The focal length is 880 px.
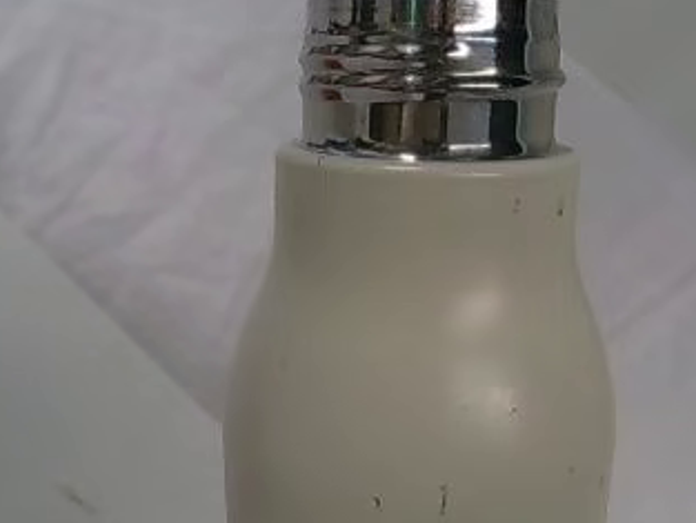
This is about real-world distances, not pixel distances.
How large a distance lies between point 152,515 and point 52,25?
0.393 metres

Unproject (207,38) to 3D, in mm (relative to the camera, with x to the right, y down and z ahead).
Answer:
(-95, -150, 624)

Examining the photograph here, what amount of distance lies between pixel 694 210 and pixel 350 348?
0.451 meters

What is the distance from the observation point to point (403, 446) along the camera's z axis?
126mm

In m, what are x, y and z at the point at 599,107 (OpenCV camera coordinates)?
(0.155, -0.093, 0.547)

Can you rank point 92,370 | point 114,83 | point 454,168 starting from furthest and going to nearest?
point 114,83, point 92,370, point 454,168

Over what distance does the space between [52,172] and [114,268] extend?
8.6cm

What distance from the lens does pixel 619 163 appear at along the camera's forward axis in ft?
1.774

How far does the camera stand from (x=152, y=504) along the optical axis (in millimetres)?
433

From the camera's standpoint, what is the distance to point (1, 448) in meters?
0.392

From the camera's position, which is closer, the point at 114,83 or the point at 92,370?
the point at 92,370

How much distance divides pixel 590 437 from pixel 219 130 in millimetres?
513

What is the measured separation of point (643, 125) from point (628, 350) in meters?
0.138

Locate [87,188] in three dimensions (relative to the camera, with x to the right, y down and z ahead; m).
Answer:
(-0.188, -0.052, 0.650)

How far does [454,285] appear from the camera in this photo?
0.415ft

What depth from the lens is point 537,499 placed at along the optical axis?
13.1 centimetres

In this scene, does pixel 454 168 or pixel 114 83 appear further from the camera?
pixel 114 83

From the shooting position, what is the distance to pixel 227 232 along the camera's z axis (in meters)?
0.616

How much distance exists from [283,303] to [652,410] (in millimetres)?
446

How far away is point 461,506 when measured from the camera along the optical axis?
127 millimetres

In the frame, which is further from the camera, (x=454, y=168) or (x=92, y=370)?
(x=92, y=370)

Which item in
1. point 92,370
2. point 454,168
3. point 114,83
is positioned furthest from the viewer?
point 114,83

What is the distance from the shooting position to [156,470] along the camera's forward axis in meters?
0.464
